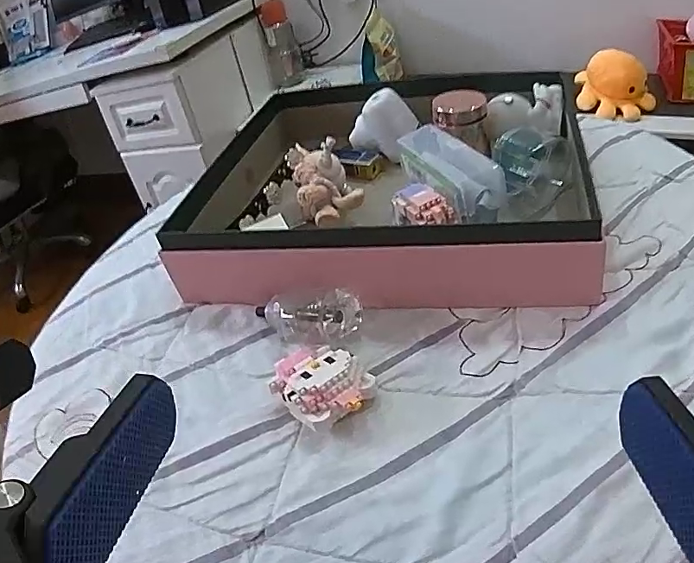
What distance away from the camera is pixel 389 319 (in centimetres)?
31.5

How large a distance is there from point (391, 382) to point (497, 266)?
0.09 meters

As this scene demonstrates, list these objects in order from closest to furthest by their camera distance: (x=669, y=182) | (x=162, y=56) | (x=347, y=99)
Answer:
(x=669, y=182)
(x=347, y=99)
(x=162, y=56)

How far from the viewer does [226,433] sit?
274 mm

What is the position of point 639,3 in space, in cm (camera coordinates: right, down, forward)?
(75.2, -71.3, 109.3)

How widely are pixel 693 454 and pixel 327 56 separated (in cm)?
158.8

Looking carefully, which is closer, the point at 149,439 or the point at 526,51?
the point at 149,439

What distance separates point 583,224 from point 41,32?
2.26 m

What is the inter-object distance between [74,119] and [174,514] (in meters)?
2.29

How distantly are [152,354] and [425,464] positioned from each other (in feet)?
0.63

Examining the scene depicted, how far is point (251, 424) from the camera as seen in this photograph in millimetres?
276

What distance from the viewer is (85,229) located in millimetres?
2006

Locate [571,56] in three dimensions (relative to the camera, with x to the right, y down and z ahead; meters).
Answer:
(0.604, -0.604, 1.258)

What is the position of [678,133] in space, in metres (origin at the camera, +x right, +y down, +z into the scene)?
(0.706, -0.307, 0.950)

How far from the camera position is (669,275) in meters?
0.28

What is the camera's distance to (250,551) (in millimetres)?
218

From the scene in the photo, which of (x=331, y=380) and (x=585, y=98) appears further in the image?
(x=585, y=98)

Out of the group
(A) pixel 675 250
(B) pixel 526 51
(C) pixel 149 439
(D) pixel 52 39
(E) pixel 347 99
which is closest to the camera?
(C) pixel 149 439

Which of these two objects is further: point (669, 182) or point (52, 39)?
point (52, 39)

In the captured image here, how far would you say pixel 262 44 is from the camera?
54.91 inches

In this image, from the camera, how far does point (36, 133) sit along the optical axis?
169.3cm

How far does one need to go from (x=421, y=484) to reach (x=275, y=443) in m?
0.08

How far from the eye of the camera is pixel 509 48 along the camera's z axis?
4.294 feet
